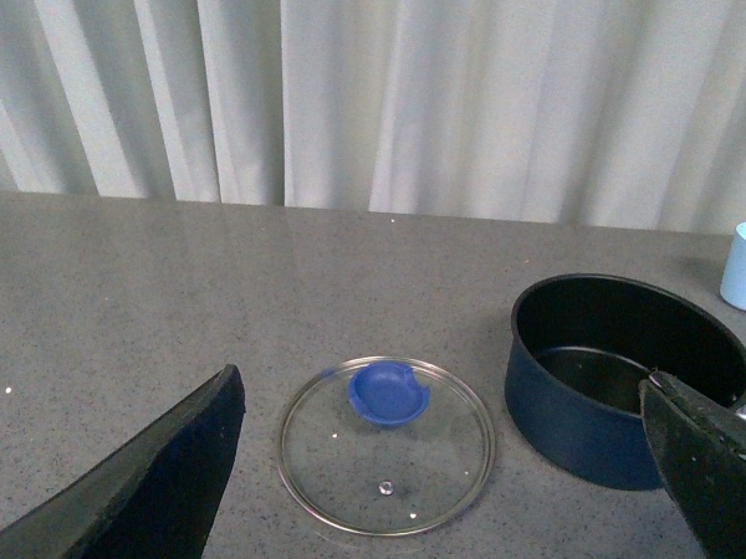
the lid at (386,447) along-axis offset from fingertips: 18.8 cm
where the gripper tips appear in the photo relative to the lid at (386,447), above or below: above
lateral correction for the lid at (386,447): left
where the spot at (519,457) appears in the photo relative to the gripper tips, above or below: below
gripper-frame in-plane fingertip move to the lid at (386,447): left by 1.3 cm / down by 23.0 cm
